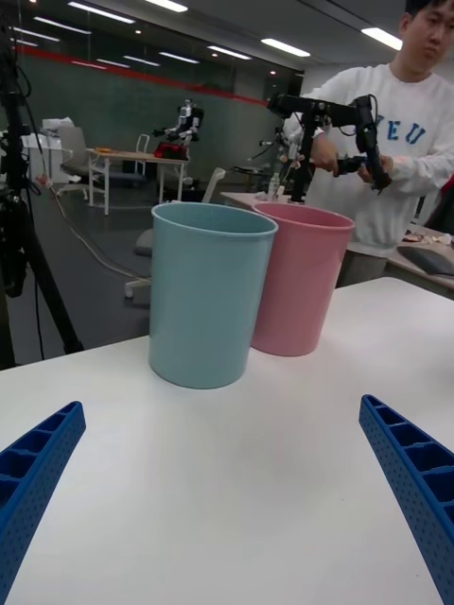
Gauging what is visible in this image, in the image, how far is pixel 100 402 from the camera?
0.411 metres

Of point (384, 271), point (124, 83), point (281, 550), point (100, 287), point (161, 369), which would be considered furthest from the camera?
point (124, 83)

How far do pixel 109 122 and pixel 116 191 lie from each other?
91.5 cm

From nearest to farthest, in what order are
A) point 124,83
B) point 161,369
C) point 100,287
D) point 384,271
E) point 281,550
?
point 281,550 < point 161,369 < point 384,271 < point 100,287 < point 124,83

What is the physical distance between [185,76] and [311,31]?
168.5 centimetres

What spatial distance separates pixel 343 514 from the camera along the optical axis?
0.343m

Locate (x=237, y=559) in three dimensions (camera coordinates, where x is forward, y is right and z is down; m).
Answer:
(0.289, 0.010, 0.200)

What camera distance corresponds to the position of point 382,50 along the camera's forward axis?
4665 mm

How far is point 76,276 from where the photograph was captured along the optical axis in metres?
2.602

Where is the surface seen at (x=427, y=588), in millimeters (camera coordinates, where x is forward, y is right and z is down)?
(303, 165, 233)

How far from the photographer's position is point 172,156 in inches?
156.48

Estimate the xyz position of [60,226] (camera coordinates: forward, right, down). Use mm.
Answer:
(3536, -1582, -747)

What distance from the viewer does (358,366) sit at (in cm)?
57.3

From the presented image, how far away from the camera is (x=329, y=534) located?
1.061 ft

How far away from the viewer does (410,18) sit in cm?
94.9

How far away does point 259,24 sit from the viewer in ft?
14.561

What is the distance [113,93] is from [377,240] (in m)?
4.738

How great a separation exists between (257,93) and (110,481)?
617.4cm

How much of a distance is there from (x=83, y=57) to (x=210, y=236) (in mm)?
5296

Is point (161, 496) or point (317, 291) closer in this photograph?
point (161, 496)

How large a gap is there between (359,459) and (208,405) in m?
0.178

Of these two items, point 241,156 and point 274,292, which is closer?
point 274,292

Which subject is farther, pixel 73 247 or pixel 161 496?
pixel 73 247
